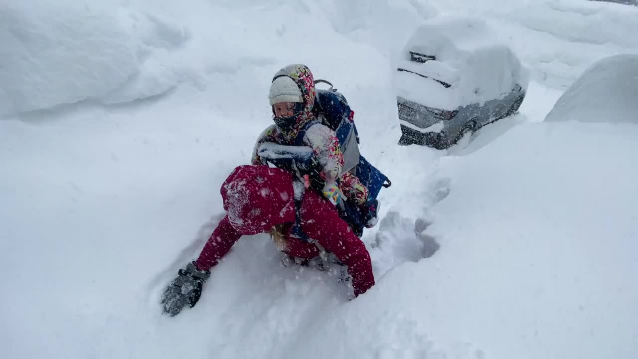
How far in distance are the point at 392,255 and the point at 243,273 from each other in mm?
1201

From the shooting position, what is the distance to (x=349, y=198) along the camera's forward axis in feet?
7.56

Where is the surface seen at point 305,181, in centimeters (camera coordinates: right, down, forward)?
(-8, 1, 183)

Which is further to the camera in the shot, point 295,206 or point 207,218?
point 207,218

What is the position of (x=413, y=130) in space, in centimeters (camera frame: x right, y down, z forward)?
(149, -78, 504)

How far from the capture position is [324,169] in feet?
6.01

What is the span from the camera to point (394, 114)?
234 inches

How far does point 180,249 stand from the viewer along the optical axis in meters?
2.21

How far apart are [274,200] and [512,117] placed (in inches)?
200

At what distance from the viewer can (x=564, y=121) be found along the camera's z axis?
2789mm

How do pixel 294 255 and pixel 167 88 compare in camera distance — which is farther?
pixel 167 88

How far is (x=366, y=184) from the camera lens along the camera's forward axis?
257 centimetres

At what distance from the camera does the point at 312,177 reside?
1.92 meters

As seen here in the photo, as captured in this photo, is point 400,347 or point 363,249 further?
point 363,249

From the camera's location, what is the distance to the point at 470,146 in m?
4.81

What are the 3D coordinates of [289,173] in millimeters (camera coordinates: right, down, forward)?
(-168, -36, 1838)

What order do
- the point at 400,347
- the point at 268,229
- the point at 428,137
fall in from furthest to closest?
1. the point at 428,137
2. the point at 268,229
3. the point at 400,347

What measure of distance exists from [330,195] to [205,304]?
1.12 m

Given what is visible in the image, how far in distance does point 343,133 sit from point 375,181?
64 centimetres

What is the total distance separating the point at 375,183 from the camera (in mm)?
2627

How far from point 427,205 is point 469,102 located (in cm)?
244

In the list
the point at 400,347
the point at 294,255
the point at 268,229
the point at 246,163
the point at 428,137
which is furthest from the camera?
the point at 428,137

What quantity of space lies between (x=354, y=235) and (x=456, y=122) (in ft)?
11.9
